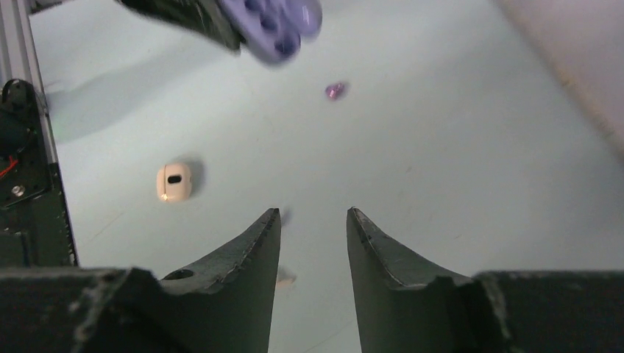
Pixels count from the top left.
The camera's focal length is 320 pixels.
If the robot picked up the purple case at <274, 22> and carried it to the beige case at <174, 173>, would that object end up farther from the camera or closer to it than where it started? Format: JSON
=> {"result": "farther"}
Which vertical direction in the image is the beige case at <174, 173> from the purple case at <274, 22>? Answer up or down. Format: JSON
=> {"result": "down"}
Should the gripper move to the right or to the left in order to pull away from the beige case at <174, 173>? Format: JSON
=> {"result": "right"}
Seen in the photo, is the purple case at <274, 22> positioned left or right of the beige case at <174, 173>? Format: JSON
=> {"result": "right"}
